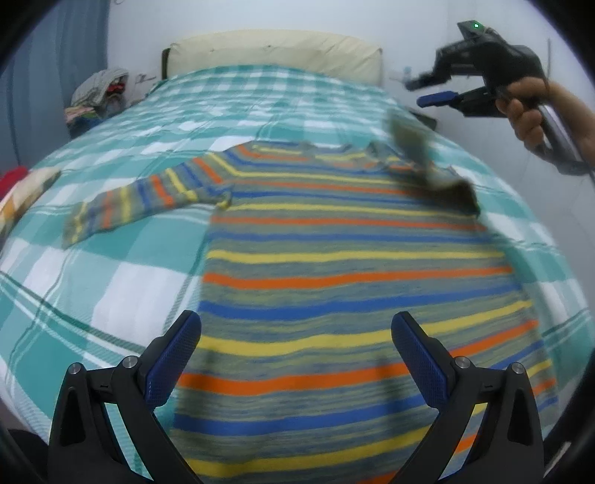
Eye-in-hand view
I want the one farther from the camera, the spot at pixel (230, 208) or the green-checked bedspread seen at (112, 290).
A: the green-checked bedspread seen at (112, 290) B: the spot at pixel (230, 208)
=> B
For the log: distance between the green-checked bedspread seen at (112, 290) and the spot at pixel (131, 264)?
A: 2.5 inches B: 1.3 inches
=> B
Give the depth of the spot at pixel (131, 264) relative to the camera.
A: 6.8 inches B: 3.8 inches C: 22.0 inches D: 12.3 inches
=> A
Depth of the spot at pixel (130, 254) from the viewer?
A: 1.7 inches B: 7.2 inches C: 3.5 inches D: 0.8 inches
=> B
